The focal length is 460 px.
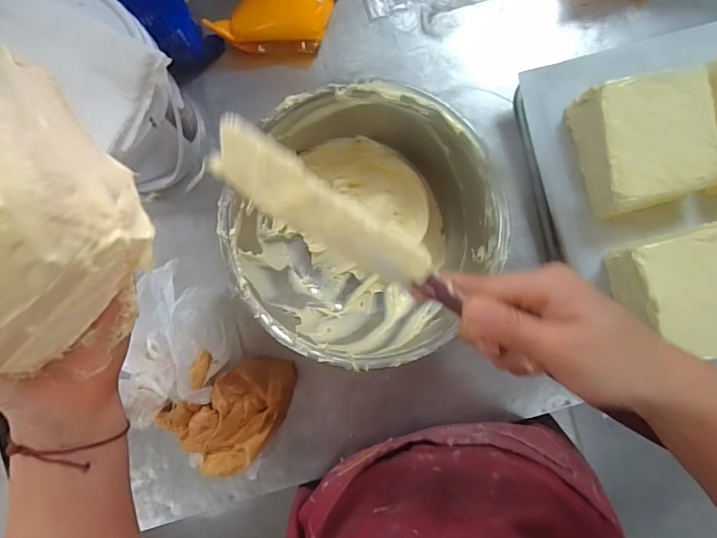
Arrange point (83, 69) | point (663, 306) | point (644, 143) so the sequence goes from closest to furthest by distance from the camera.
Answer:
point (83, 69) < point (644, 143) < point (663, 306)

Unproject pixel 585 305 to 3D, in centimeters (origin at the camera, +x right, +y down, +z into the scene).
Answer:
(11.3, 1.8, 22.3)

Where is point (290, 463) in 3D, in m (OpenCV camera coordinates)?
(-0.080, 0.233, 0.542)

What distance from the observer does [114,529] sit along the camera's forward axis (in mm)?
286

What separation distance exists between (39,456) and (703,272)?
22.96 inches

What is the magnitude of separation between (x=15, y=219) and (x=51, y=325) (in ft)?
0.240

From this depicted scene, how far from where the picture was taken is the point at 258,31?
1.772ft

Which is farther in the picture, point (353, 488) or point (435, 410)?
point (435, 410)

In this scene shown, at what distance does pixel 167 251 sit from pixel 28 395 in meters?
0.305

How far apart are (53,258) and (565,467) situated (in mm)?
470

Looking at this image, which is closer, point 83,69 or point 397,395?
point 83,69

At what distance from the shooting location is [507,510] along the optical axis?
0.338 metres

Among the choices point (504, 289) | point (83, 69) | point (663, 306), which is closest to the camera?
point (504, 289)

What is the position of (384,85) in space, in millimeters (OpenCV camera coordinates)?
(26, -173, 450)

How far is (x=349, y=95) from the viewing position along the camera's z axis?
17.80 inches

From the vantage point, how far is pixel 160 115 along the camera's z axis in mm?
434

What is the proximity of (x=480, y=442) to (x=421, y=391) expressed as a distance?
0.369ft

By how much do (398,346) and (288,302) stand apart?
0.429ft

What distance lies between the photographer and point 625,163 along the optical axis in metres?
0.444

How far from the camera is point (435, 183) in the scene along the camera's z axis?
1.753 feet

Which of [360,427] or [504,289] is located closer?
[504,289]

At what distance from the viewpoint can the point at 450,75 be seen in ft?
1.836

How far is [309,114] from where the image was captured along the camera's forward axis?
1.520ft
